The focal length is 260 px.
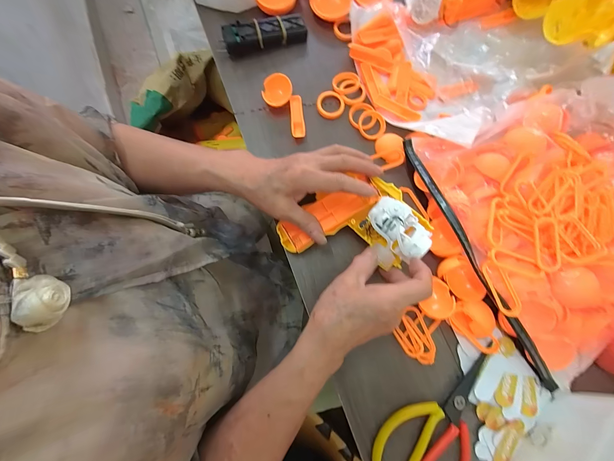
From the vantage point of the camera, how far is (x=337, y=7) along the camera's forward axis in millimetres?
355

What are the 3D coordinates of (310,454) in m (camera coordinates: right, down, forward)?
(0.006, 0.406, 0.470)

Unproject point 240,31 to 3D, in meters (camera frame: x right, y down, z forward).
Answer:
(-0.086, -0.255, 0.332)

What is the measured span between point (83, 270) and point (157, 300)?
0.05m

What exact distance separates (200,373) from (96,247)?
4.75 inches

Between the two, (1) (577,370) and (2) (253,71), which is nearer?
(1) (577,370)

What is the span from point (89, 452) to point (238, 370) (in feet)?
0.46

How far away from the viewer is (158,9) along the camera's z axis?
117.8 centimetres

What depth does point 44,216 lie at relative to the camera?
158 mm

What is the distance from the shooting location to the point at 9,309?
0.13 m

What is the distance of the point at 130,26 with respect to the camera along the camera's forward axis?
1205mm

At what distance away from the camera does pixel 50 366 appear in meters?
0.14

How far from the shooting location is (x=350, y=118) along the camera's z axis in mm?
338

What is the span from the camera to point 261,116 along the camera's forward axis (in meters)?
0.34

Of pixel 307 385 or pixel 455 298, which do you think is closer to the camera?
pixel 307 385

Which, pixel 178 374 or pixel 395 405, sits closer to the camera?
pixel 178 374

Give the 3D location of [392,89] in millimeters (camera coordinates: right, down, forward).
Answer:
(113, -185, 341)

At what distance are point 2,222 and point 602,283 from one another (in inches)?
18.88

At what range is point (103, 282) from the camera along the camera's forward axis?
0.17 m

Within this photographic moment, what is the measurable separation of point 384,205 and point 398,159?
0.08 metres

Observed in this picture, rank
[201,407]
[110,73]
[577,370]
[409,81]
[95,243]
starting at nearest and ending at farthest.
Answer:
[95,243] < [201,407] < [577,370] < [409,81] < [110,73]

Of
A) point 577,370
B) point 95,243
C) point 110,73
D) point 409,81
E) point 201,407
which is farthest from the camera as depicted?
point 110,73

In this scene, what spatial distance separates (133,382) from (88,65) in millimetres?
1483
